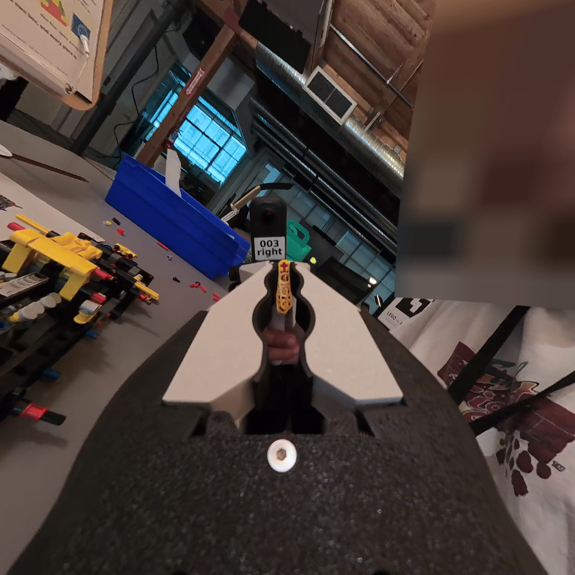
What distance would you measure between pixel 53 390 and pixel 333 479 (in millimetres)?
184

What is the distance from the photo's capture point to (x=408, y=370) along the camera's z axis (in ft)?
0.237

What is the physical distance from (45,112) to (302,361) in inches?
213.19

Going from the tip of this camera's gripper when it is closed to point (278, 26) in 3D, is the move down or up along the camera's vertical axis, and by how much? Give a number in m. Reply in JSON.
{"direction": "up", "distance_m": 0.744}

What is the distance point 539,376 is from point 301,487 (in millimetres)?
272

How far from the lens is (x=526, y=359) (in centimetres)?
22.5

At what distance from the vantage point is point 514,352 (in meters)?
0.245

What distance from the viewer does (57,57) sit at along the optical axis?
334mm

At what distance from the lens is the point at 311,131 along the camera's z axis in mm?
4927

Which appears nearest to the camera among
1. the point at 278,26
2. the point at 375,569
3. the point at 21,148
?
the point at 375,569

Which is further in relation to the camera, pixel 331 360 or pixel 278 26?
pixel 278 26

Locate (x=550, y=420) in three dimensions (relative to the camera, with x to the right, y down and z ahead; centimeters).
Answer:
(20.2, 10.2, 18.5)

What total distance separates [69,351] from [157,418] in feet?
0.561

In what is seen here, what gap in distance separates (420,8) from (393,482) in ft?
12.318

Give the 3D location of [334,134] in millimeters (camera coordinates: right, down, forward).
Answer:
(691, -2234, 3533)

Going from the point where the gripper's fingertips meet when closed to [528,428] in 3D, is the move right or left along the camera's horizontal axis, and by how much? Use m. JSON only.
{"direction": "right", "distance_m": 0.194}

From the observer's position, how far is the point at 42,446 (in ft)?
0.403

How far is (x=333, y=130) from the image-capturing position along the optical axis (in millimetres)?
3473

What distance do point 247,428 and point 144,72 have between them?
6.303 meters

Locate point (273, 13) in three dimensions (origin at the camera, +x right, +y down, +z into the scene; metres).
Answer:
(-0.041, -0.791, 0.695)

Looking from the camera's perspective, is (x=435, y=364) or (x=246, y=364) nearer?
(x=246, y=364)

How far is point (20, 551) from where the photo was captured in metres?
0.094

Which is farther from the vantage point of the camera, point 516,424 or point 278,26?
point 278,26

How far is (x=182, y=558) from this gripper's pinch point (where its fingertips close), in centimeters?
12.9

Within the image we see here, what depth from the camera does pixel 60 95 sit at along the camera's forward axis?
350 millimetres

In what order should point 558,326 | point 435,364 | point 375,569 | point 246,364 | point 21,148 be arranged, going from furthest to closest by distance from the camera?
point 21,148, point 435,364, point 558,326, point 246,364, point 375,569

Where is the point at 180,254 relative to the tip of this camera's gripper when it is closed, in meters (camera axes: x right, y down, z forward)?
(-0.227, -0.057, 0.361)
